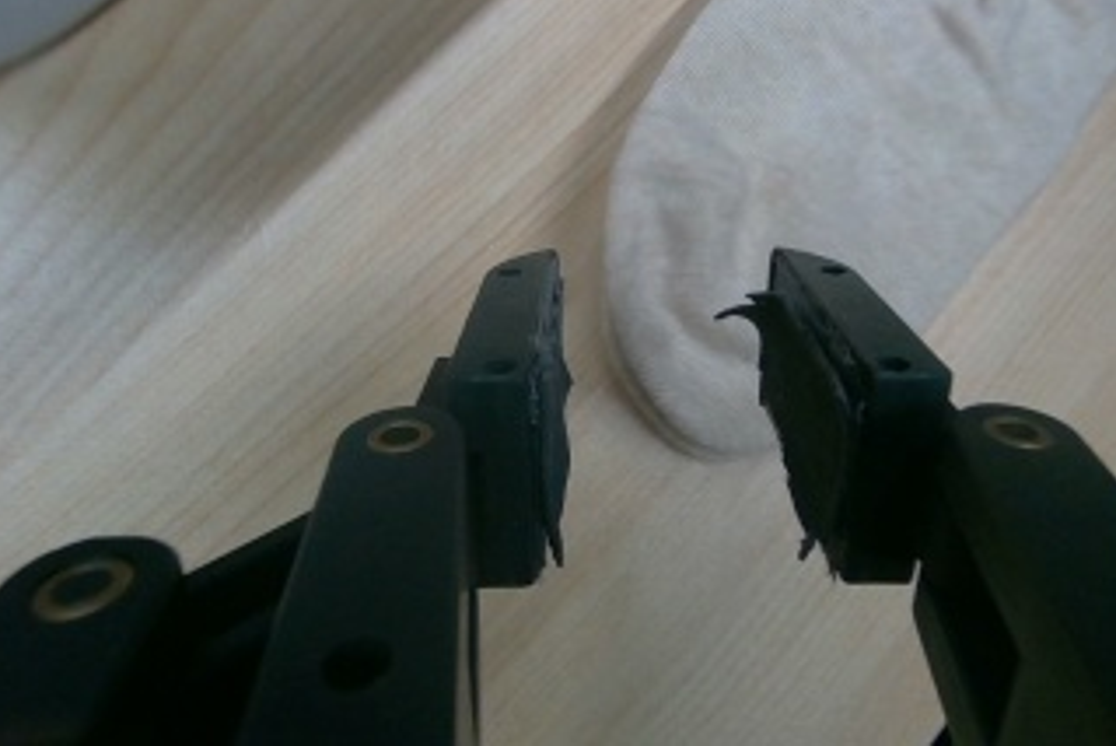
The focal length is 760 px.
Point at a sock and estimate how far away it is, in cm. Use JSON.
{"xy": [907, 43], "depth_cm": 17.0}
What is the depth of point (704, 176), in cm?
15.8
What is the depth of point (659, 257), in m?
0.156
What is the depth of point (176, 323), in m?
0.136
